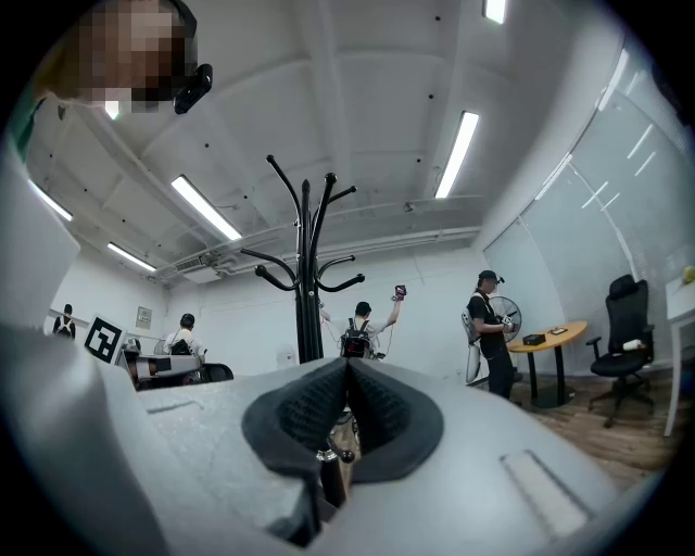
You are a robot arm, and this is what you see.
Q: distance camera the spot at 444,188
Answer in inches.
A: 76.0 inches
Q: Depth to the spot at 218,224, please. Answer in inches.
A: 74.1 inches
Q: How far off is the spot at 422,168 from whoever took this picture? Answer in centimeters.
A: 257.6 centimeters
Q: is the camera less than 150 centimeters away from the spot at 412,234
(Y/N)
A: N
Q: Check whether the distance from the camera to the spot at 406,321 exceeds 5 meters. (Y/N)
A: N
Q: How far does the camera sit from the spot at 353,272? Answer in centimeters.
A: 323.2 centimeters
